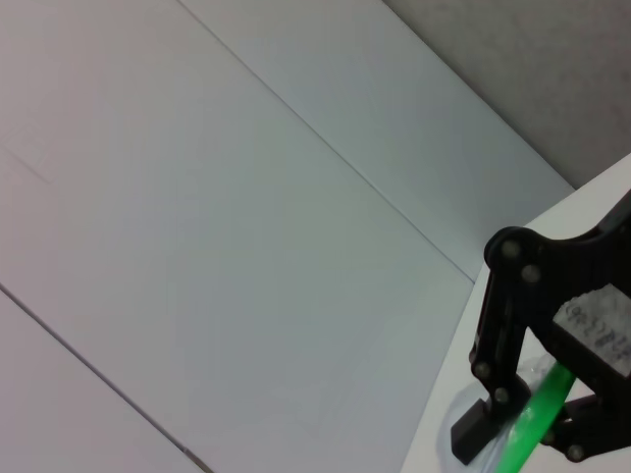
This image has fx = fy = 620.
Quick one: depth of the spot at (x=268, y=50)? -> 64.6 centimeters.
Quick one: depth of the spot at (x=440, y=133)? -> 74.1 centimeters.
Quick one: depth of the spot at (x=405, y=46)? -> 75.4 centimeters.
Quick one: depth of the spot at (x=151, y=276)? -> 47.7 centimeters.
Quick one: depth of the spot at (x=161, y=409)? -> 44.3 centimeters.
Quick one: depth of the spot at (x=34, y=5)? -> 51.8 centimeters.
